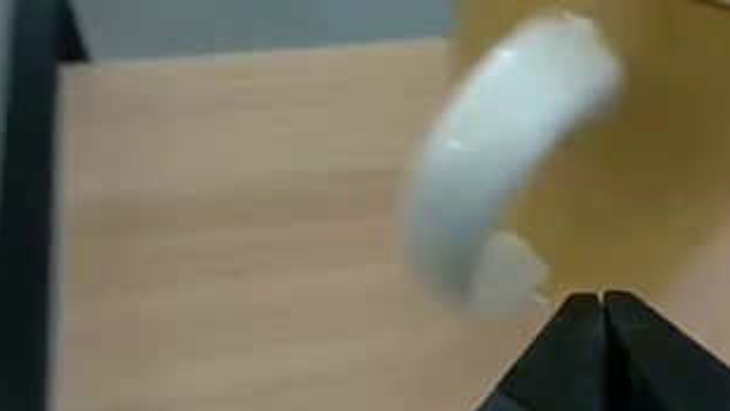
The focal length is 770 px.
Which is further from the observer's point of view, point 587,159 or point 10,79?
point 10,79

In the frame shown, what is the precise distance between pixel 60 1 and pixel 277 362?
11.4cm

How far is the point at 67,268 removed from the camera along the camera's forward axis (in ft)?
0.681

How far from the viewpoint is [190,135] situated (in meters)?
0.230

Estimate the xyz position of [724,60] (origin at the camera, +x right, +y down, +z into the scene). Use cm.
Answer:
(5.3, -2.2, 10.5)

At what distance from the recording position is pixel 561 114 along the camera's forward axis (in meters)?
0.108

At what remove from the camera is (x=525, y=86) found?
10.7cm

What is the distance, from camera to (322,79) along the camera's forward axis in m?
0.244

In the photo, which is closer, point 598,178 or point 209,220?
point 598,178

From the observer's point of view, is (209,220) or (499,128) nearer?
(499,128)

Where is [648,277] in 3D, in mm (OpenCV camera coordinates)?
(71, 18, 182)

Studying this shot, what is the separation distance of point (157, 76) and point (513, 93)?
0.524ft

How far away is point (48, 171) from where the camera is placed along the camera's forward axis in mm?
196

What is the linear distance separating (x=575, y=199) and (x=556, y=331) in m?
0.064

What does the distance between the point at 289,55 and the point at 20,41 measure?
7.3 centimetres

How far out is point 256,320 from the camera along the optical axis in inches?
7.85

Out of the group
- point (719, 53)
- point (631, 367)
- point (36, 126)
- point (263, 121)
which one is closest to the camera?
point (631, 367)

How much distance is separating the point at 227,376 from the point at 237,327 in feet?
0.042

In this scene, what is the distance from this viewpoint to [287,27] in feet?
5.361

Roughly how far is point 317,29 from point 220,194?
145.9cm

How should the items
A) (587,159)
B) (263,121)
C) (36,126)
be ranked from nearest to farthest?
(587,159) → (36,126) → (263,121)

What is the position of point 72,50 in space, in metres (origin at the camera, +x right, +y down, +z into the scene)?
(-0.082, -0.045, 0.240)

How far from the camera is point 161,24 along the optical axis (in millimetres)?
1625
